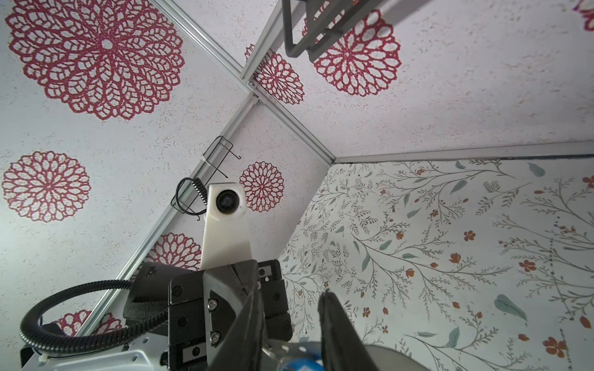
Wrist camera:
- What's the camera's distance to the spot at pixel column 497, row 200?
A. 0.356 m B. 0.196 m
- A. 0.356 m
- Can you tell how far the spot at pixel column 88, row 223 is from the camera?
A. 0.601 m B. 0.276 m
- A. 0.601 m
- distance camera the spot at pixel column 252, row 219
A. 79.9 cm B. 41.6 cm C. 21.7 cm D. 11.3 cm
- A. 79.9 cm
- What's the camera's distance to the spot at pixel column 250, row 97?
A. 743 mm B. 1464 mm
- A. 743 mm
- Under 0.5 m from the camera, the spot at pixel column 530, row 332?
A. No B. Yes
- B. Yes
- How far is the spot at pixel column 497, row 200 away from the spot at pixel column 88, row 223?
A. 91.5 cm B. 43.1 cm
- A. 91.5 cm
